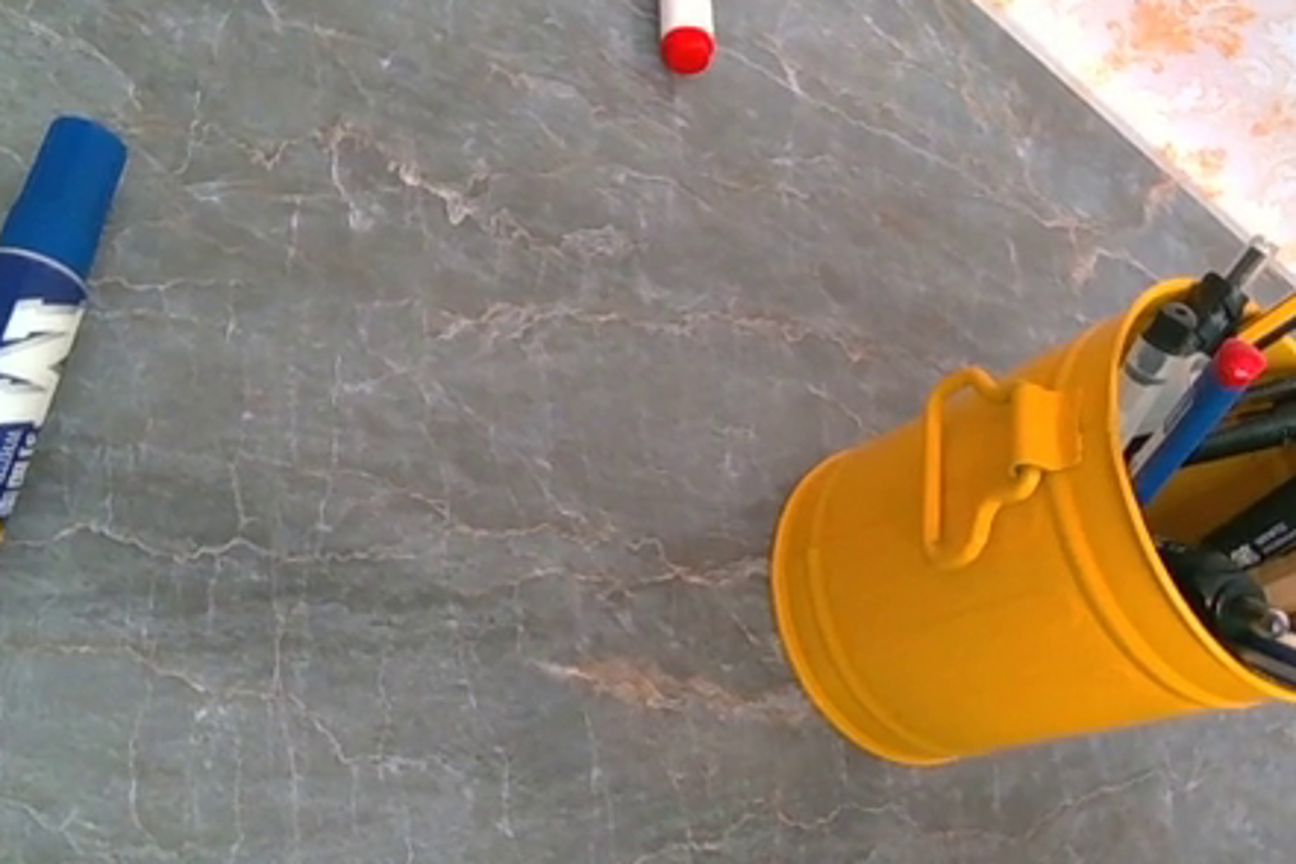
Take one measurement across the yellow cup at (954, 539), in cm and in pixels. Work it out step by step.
True size ≈ 12.4 cm
Opposite edges: (775, 571), (1273, 484)
Apparent size = √((1273 − 775)² + (571 − 484)²) = 506 px
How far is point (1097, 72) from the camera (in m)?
0.50
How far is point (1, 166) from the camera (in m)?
0.23
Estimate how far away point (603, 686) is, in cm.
27.1
